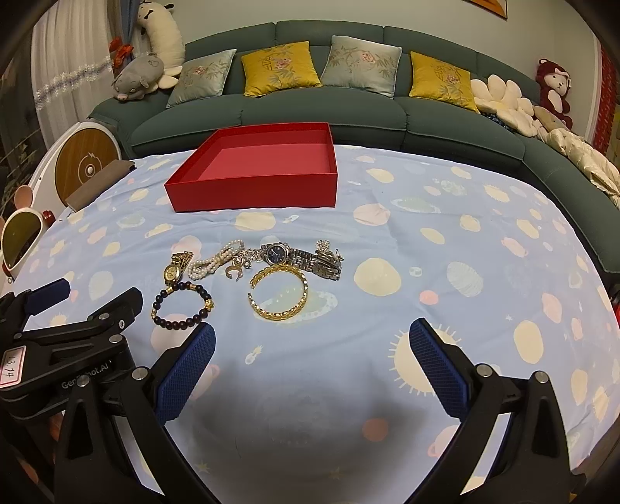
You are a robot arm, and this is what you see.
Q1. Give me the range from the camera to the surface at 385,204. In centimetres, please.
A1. It's about 31.3 centimetres away.

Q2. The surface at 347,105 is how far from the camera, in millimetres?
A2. Depth: 847 millimetres.

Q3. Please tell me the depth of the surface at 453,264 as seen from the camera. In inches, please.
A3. Looks like 9.3 inches.

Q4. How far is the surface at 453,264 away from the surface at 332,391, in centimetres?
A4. ~18.9 centimetres

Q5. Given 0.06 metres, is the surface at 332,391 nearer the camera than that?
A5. no

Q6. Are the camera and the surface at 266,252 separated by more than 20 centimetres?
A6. yes

